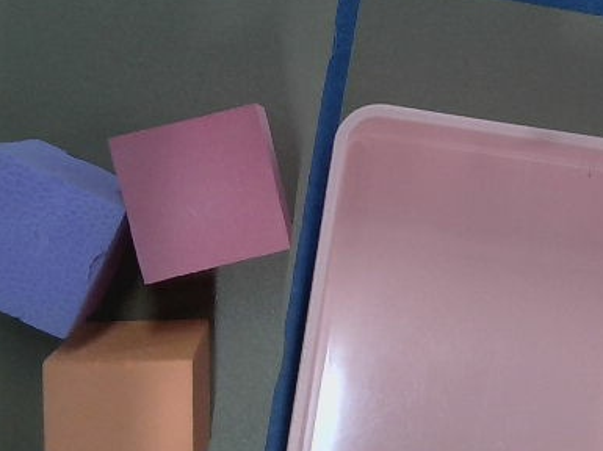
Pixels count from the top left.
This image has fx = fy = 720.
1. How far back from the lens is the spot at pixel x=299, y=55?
around 13.3 in
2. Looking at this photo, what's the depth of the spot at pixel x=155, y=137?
around 11.3 in
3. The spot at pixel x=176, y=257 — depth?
around 11.6 in
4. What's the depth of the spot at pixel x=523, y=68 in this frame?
around 13.3 in
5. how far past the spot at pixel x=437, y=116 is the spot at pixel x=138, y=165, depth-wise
around 1.9 in
